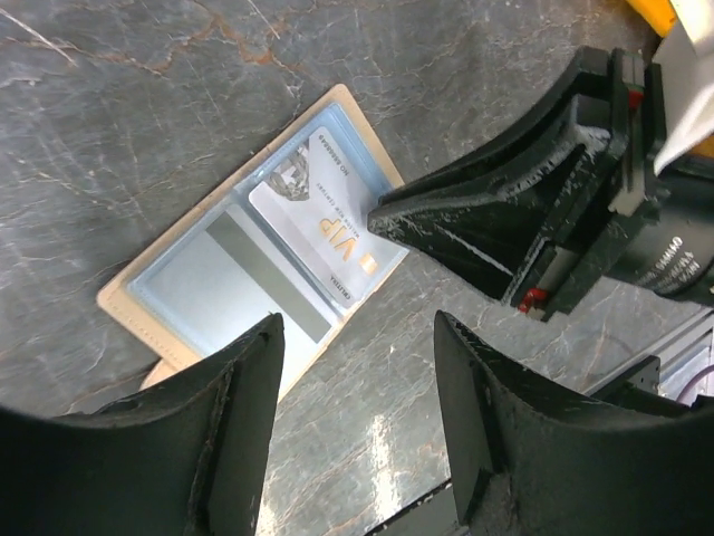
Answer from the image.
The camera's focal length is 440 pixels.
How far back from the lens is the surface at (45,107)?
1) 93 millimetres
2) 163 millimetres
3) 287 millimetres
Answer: 2)
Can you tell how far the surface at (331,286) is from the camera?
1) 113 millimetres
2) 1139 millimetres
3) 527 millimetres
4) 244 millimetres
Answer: 4)
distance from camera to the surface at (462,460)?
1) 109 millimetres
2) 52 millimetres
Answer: 1)
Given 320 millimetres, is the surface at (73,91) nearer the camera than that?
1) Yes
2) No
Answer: 1)
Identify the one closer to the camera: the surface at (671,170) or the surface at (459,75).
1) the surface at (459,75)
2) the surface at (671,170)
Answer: 2)
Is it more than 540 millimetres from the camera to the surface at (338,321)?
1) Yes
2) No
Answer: 2)
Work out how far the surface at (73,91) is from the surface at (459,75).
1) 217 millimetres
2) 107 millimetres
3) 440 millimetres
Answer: 1)
